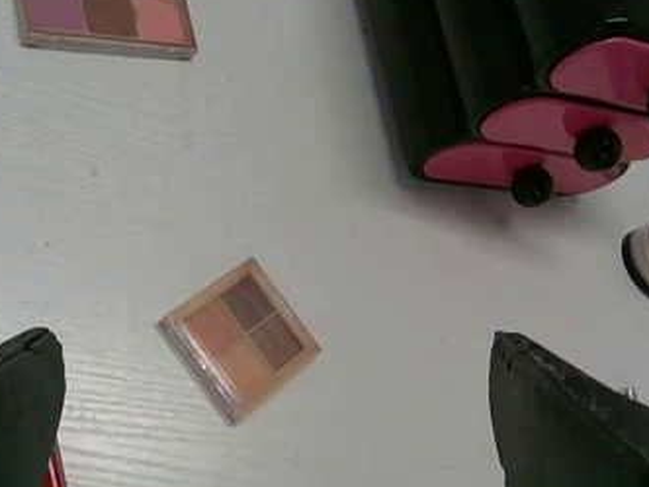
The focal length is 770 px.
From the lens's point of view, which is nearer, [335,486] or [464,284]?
[335,486]

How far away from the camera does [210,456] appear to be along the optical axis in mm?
387

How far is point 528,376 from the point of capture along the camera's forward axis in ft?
0.401

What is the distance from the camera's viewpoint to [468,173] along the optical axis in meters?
0.540

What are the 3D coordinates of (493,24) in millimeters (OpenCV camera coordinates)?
(101, -131, 466)

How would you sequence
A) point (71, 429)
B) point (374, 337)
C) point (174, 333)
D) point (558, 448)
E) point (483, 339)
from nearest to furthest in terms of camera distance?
point (558, 448)
point (71, 429)
point (174, 333)
point (374, 337)
point (483, 339)

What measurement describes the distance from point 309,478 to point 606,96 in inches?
11.12

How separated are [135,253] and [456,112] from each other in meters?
0.223

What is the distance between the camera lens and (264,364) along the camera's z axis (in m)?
0.420

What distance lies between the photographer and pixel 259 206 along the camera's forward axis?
466mm

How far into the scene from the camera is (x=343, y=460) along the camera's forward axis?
426 mm

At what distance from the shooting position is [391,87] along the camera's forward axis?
54.8 cm

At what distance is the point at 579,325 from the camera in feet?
1.890

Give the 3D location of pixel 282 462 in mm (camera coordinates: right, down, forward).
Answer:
(-23, 117, 407)

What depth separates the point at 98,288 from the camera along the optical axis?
1.286 ft

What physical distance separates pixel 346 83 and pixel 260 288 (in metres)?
0.186

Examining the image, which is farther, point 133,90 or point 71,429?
point 133,90

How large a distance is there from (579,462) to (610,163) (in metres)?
0.439

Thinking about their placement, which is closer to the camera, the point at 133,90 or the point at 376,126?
the point at 133,90

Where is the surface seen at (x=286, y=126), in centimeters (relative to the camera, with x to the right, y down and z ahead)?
(-2.5, -7.6, 50.4)

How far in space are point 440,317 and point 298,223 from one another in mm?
115

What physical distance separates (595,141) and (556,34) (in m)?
0.105

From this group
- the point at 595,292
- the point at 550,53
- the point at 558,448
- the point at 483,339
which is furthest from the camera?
the point at 595,292
